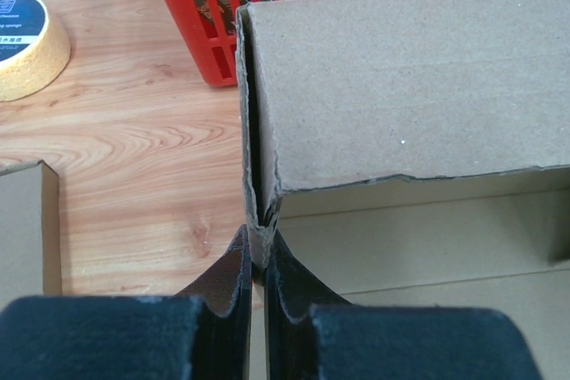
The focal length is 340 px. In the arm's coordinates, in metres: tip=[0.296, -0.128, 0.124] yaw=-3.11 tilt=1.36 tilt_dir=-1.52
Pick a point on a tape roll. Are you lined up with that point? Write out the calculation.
Tape roll: pixel (3, 43)
Where the gripper would land if lowered straight down: (270, 285)
Offset right in the image ≈ -0.245 m
Offset up in the image ≈ 0.214 m
Image right, in the arm's axes = (cos(yaw), sin(yaw)) = (cos(-3.11), sin(-3.11)) = (-1.000, -0.032)
Image up, in the arm's axes = (-sin(yaw), cos(yaw)) = (0.032, -1.000)
Move = offset right · image right + offset up · image up = -0.245 · (-1.000, -0.032) + 0.214 · (0.032, -1.000) = (0.252, -0.206) m
Goal = tip + move = (0.296, -0.128) + (0.252, -0.206) = (0.548, -0.334) m
Length of the move = √(0.252² + (-0.206)²) = 0.325 m
Lined up (within 0.02 m)? 0.325 ≥ 0.02, so no
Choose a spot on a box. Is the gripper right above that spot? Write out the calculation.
Box: pixel (416, 100)
Where the gripper would land if lowered straight down: (270, 285)
Offset right in the image ≈ 0.045 m
Offset up in the image ≈ 0.009 m
Image right, in the arm's axes = (cos(yaw), sin(yaw)) = (cos(-3.11), sin(-3.11)) = (-1.000, -0.032)
Image up, in the arm's axes = (-sin(yaw), cos(yaw)) = (0.032, -1.000)
Move = offset right · image right + offset up · image up = 0.045 · (-1.000, -0.032) + 0.009 · (0.032, -1.000) = (-0.045, -0.010) m
Goal = tip + move = (0.296, -0.128) + (-0.045, -0.010) = (0.251, -0.138) m
Length of the move = √((-0.045)² + (-0.010)²) = 0.046 m
Lined up (within 0.02 m)? 0.046 ≥ 0.02, so no
